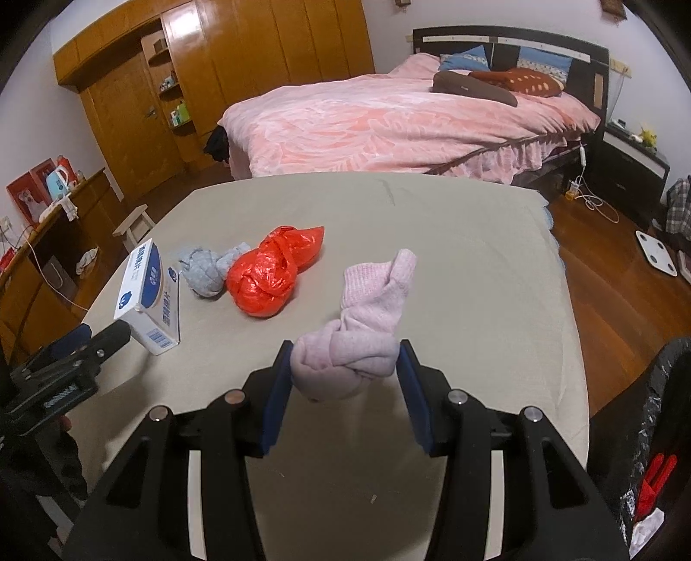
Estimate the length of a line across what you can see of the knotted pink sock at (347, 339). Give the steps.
Physical span ≈ 6.0 cm
Edges: (336, 400), (362, 263)
Apparent span = sqrt((362 - 336)^2 + (400 - 263)^2) = 139 px
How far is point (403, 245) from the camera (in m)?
0.219
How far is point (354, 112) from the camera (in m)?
0.521
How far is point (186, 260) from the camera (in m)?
0.192
